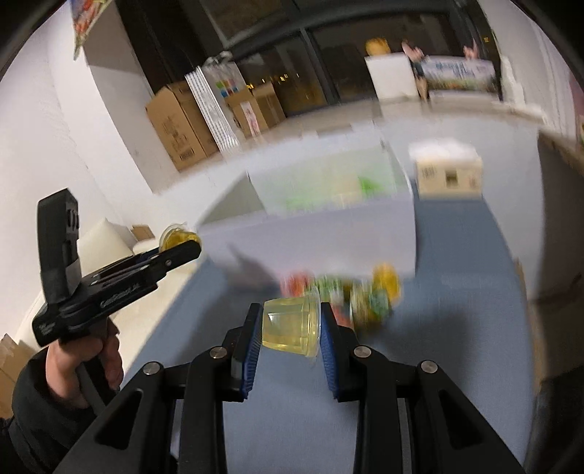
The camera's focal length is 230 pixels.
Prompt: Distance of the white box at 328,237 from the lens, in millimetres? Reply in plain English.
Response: Around 240 millimeters.

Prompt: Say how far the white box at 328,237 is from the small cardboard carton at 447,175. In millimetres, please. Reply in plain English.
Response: Around 267 millimeters.

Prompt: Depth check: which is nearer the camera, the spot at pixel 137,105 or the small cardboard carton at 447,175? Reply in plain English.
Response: The small cardboard carton at 447,175 is the nearer one.

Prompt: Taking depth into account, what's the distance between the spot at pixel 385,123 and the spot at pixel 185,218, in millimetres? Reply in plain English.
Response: 818 millimeters or so.

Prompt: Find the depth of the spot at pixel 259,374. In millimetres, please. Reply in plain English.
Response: Estimated at 231 millimeters.

